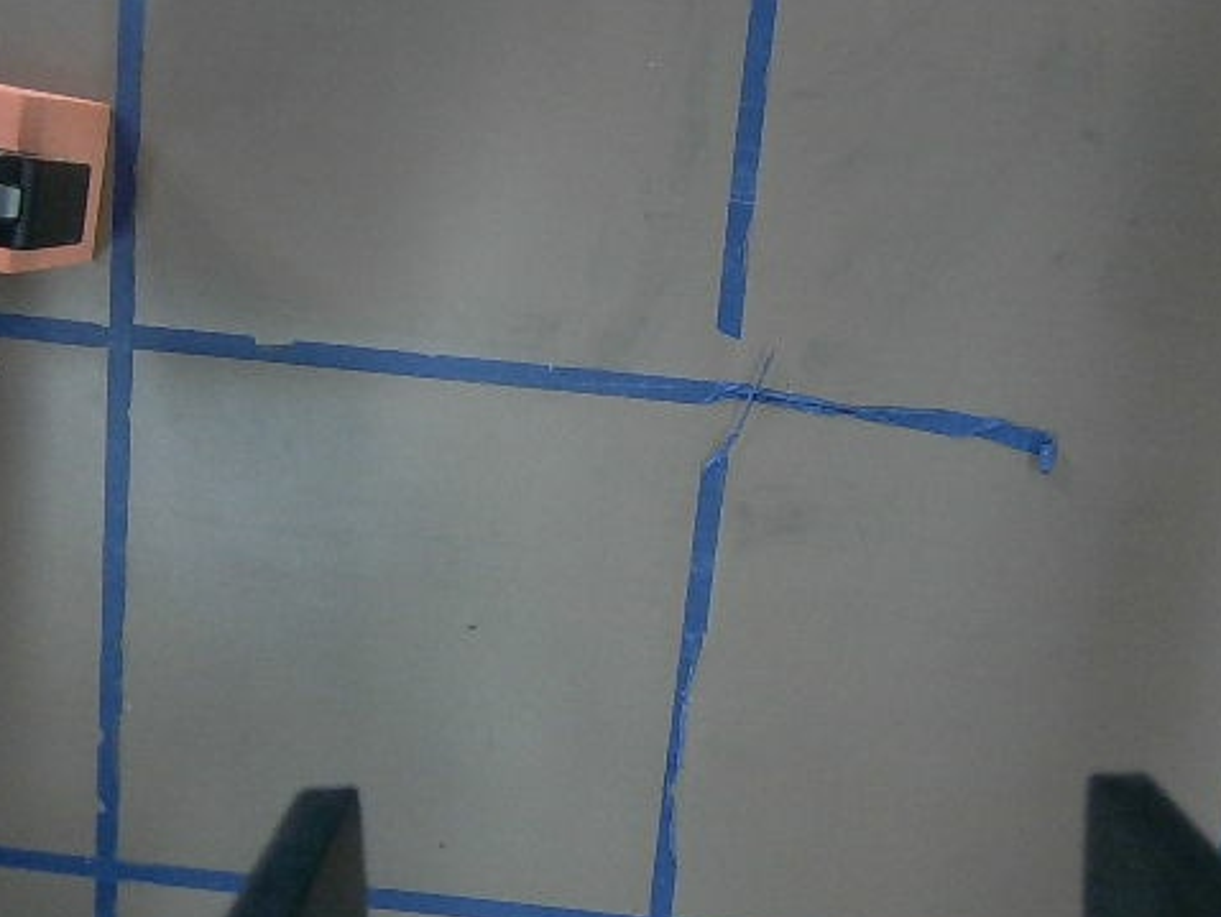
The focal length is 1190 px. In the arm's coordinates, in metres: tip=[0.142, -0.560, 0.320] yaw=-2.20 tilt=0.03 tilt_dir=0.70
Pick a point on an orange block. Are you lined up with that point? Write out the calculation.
Orange block: at (65, 128)
Going straight down, the gripper lands at: (686, 437)
Offset right in the picture: about -0.224 m
Offset up in the picture: about 0.126 m
Picture right, in the arm's axes = (cos(yaw), sin(yaw)) = (cos(-2.20), sin(-2.20)) = (-0.589, -0.808)
Picture up, in the arm's axes = (-sin(yaw), cos(yaw)) = (0.808, -0.589)
Move = offset right * picture right + offset up * picture up = -0.224 * (-0.589, -0.808) + 0.126 * (0.808, -0.589) = (0.234, 0.107) m
New position = tip + move = (0.142, -0.560) + (0.234, 0.107) = (0.376, -0.453) m
Length of the move = sqrt(0.234^2 + 0.107^2) = 0.257 m
Lined up (within 0.02 m)? 0.257 >= 0.02, so no
